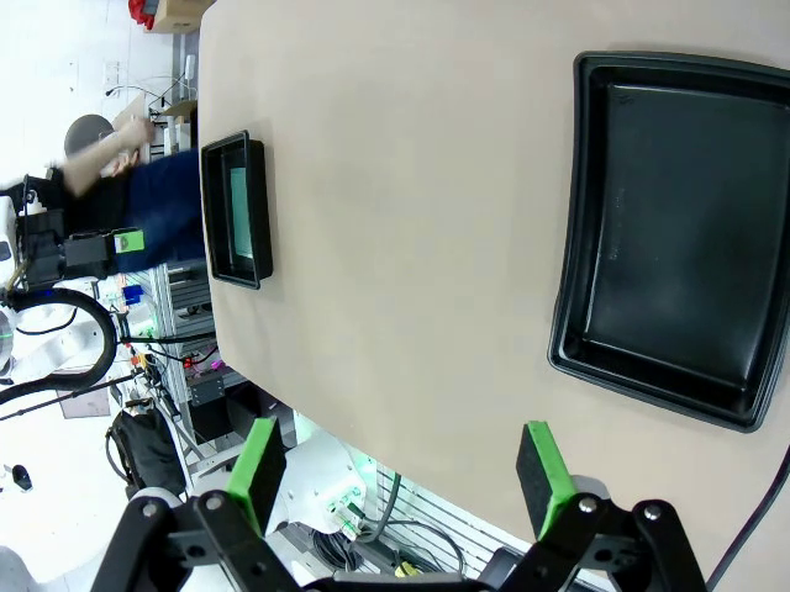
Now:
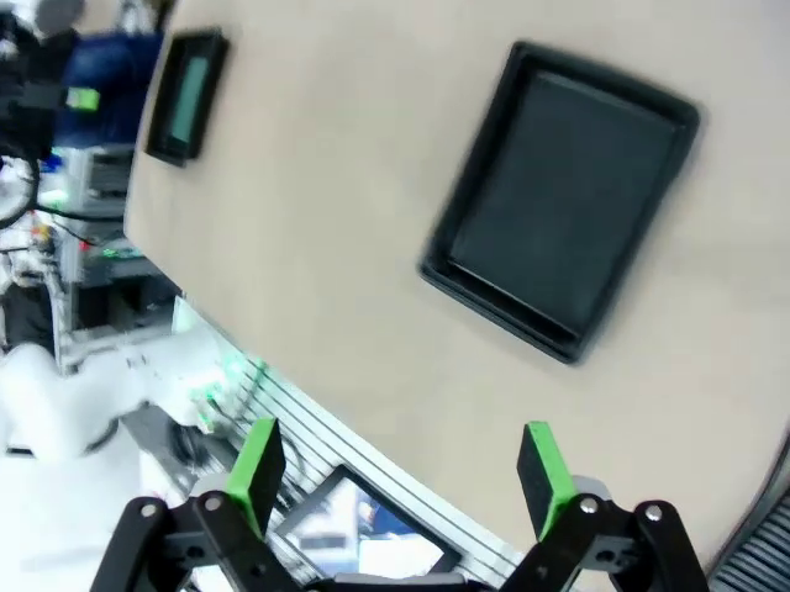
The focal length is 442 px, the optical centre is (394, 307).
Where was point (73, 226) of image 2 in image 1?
[170, 350]
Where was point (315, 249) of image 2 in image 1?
[424, 351]
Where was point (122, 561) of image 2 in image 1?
on the gripper
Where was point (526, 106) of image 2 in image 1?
[617, 130]
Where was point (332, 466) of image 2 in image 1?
[492, 552]
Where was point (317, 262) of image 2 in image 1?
[430, 364]
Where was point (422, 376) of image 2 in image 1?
[577, 467]
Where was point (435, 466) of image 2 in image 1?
hidden
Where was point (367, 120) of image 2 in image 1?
[438, 195]
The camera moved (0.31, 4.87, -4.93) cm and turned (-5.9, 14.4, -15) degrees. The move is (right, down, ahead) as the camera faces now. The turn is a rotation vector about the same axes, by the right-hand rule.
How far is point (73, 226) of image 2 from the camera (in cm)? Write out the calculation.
Match in image 1: (170, 350)
Lens distortion: too large to triangulate
Depth ≈ 135.5 cm
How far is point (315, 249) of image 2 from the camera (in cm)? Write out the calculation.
Match in image 1: (424, 351)
Lens distortion: small
With the camera's turn undone = (424, 351) rotated by (5.9, -14.4, 15) degrees = (307, 298)
Shift in y = 298 − 249 = 49 px
Pixels from centre = 298 − 307 = -9 px
Depth = (focal length × move down − pixels from centre × move ahead) / shift = (442 × 4.87 − (-9) × (-4.93)) / 49 = (2152.54 − 44.37) / 49 = 2108.17 / 49 = 43.0 cm
